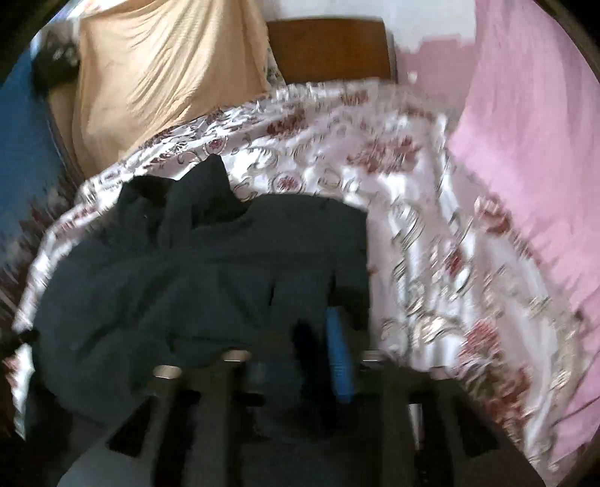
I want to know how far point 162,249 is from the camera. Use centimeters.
24.9 cm.
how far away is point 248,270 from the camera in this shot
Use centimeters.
20.1 cm.
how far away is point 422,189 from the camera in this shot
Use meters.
0.280 m.
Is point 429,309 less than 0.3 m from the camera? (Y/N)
Y.
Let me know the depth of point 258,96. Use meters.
1.051 m.
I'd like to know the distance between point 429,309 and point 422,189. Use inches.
7.3 in.
